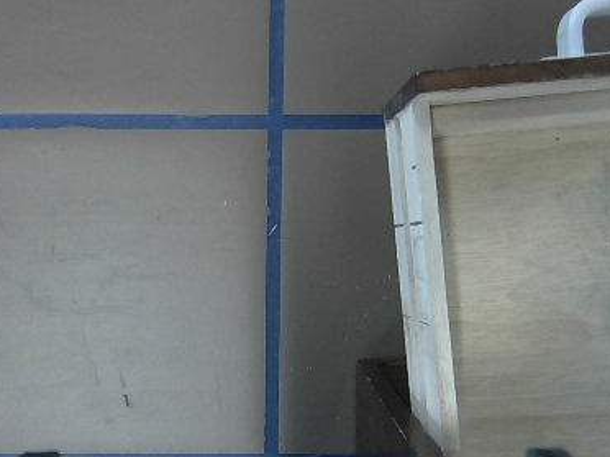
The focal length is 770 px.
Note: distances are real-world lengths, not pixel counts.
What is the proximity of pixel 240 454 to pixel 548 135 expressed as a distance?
294 millimetres

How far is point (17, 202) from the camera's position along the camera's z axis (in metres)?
0.507

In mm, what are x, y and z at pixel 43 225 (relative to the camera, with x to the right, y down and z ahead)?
(-178, -2, 510)

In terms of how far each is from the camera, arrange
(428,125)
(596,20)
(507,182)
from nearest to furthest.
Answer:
(428,125)
(507,182)
(596,20)

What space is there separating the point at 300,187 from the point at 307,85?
0.221 ft

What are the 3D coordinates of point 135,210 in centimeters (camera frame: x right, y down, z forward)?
(-11.5, -1.2, 51.5)

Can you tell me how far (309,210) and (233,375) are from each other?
0.126 metres

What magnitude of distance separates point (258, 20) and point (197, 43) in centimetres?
4.3

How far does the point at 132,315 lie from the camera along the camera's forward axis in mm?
519

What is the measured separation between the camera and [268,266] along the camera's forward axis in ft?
1.724

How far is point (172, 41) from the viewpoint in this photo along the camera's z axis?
20.03 inches

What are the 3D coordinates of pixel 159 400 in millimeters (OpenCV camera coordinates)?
(-101, 121, 525)

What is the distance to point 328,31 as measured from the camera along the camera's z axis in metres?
0.517

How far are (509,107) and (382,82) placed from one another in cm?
15.4

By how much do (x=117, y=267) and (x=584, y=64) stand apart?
315mm

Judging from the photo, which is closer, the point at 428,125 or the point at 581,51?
the point at 428,125

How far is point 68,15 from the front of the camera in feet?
1.645

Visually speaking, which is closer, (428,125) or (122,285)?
(428,125)

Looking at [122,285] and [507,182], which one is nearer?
[507,182]

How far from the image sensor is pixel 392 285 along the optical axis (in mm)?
533

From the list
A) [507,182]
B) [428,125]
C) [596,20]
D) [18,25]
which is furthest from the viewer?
[596,20]

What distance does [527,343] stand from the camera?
415 mm

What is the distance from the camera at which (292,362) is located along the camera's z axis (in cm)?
53.1
